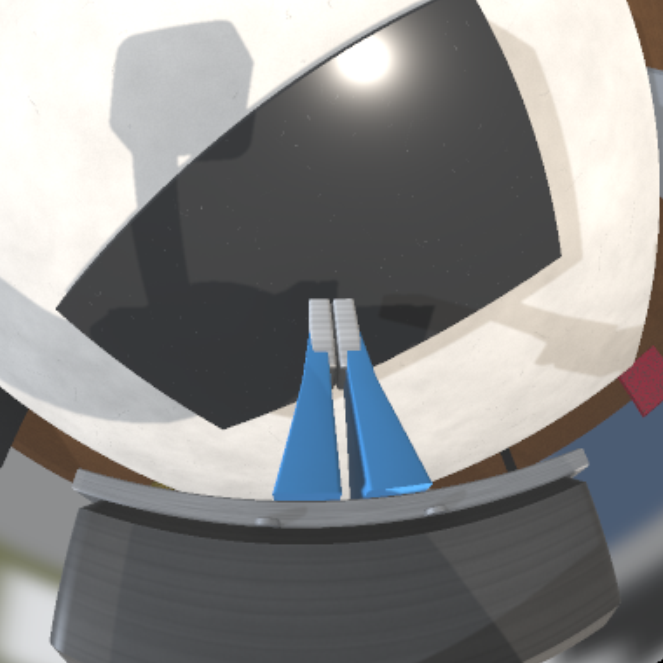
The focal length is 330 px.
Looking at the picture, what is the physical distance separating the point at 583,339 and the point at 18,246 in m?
0.403

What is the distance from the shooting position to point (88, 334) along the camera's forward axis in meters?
0.135

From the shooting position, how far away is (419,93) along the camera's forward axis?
3.16 inches

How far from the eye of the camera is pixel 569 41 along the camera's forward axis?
77 mm

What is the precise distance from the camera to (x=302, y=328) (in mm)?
143

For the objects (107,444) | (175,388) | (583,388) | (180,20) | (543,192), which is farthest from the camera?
(583,388)

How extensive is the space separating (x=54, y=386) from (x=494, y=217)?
0.318m

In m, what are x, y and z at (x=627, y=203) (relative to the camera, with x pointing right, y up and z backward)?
(0.191, 0.067, -0.139)

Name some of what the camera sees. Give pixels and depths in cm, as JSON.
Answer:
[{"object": "box", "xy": [330, 211], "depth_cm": 10.7}]

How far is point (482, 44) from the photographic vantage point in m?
0.068

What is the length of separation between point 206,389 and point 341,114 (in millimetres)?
148

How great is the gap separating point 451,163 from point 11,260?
22.8 cm

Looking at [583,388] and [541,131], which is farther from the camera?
[583,388]

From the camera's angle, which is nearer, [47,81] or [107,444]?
[47,81]

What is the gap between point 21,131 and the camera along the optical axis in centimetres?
7.8

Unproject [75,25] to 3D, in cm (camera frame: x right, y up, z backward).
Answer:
(-9.6, 11.0, -5.5)

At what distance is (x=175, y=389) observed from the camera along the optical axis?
169mm

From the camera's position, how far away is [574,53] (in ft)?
0.266
